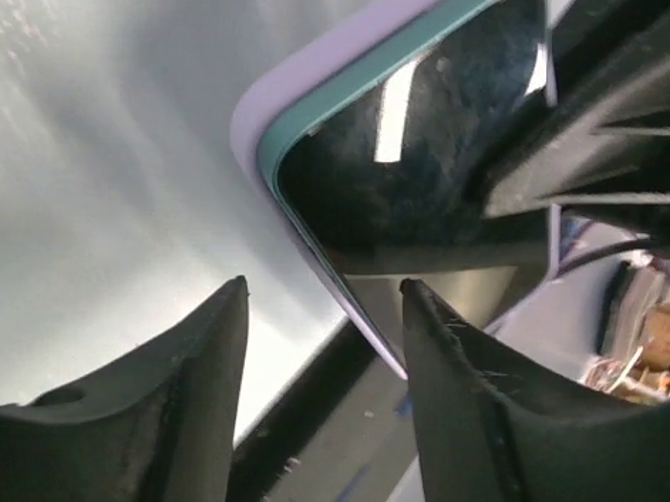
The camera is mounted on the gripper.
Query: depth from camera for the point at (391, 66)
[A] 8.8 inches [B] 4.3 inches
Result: B
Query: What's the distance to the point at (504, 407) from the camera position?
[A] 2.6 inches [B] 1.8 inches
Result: A
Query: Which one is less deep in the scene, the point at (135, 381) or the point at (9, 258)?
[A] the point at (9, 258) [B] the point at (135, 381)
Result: B
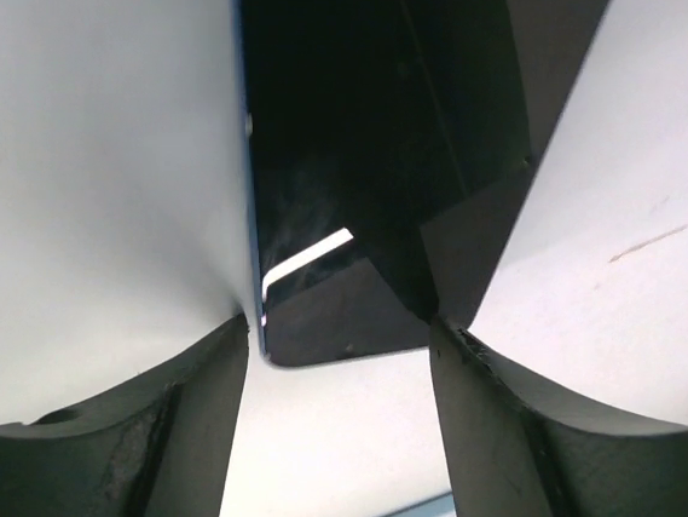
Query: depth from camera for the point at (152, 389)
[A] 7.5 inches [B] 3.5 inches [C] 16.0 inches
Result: B
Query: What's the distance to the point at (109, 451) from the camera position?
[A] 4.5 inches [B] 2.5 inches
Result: B
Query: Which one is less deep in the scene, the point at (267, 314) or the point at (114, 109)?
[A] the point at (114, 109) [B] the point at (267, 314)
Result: A
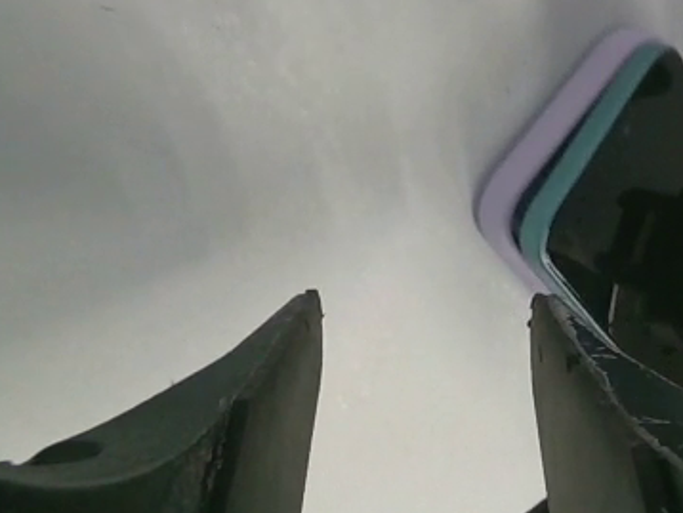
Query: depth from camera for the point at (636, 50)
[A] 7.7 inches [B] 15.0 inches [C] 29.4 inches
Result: A
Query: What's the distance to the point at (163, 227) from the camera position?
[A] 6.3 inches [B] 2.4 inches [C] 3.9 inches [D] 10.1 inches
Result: A
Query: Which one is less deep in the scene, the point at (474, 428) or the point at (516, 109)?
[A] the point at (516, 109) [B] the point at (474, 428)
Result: A
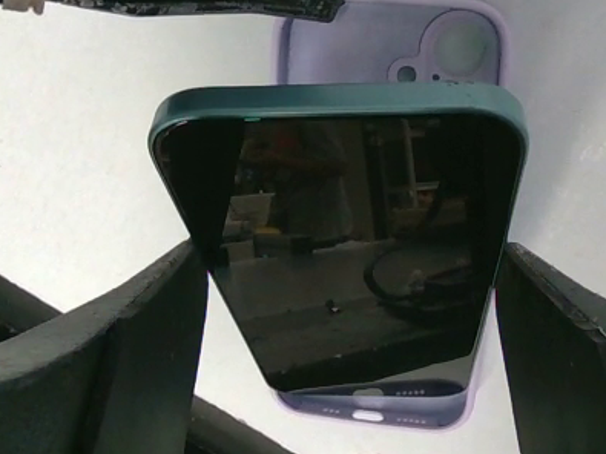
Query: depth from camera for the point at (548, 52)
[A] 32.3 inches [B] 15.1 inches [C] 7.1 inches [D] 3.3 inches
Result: C
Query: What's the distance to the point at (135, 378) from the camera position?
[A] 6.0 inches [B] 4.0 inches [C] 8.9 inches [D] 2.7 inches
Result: B
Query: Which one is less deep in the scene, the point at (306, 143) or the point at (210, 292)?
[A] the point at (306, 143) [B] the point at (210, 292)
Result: A
